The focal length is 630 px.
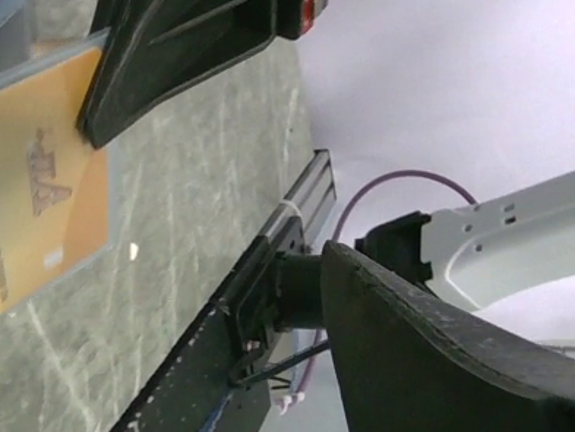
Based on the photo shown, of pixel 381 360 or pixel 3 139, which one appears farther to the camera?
pixel 3 139

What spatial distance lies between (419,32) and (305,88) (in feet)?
0.47

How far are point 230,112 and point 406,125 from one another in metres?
0.33

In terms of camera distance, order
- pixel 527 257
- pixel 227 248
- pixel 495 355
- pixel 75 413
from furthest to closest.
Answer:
pixel 227 248, pixel 527 257, pixel 75 413, pixel 495 355

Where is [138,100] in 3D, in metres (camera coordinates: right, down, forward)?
(-0.049, -0.038, 0.201)

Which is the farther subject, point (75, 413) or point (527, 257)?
point (527, 257)

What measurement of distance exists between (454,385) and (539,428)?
0.73 inches

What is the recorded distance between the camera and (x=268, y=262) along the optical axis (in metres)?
0.54

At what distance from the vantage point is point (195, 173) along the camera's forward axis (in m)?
0.43

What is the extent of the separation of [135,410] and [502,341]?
288mm

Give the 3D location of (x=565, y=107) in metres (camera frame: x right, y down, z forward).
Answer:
(0.290, -0.117, 0.726)

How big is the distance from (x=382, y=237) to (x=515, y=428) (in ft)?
1.44

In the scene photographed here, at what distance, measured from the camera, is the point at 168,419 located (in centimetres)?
37.6

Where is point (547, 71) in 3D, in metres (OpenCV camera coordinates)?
(0.270, -0.155, 0.716)

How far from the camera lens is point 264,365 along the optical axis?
510 millimetres

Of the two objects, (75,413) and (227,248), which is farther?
(227,248)

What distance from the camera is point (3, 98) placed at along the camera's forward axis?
162 mm

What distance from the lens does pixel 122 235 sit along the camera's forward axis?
33.4 cm

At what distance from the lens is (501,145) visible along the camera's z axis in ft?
2.49

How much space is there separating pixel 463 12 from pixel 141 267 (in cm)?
51.3

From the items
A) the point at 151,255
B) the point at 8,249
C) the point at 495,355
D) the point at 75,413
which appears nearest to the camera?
the point at 495,355

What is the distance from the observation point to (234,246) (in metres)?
0.49

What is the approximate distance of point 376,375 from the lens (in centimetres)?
11.4
